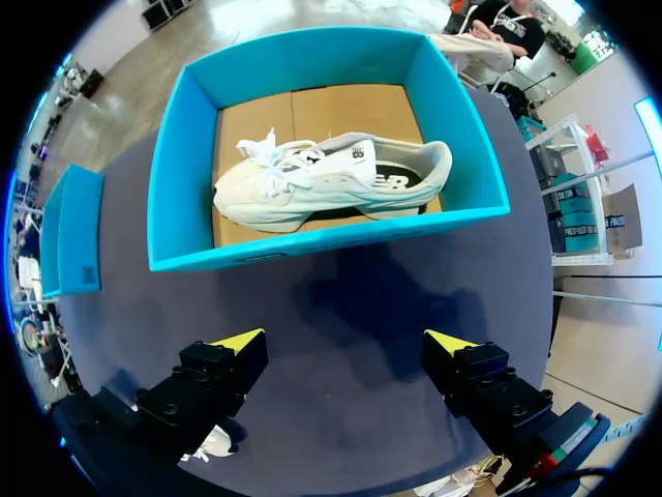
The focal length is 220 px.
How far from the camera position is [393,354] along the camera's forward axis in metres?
0.302

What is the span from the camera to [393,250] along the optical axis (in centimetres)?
30.7

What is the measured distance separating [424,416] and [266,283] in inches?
14.37

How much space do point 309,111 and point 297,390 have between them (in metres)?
0.455

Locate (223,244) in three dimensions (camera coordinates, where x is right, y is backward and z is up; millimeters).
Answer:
(-183, -292, 15)

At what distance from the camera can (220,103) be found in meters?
0.274

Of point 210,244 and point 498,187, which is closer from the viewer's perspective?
point 498,187

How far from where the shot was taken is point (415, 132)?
316 millimetres

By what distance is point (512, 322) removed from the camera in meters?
0.318

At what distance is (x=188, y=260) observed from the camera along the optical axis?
153mm

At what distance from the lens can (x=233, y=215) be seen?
242 mm

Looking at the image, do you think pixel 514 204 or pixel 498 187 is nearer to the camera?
pixel 498 187

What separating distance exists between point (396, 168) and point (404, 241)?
10.6cm

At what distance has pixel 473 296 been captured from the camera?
31.3cm

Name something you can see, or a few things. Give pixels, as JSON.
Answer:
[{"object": "teal lid", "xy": [77, 228]}]

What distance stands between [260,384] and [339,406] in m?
0.134

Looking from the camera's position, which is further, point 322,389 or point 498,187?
point 322,389

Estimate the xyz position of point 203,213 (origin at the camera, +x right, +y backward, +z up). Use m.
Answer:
(-0.208, -0.266, 0.060)
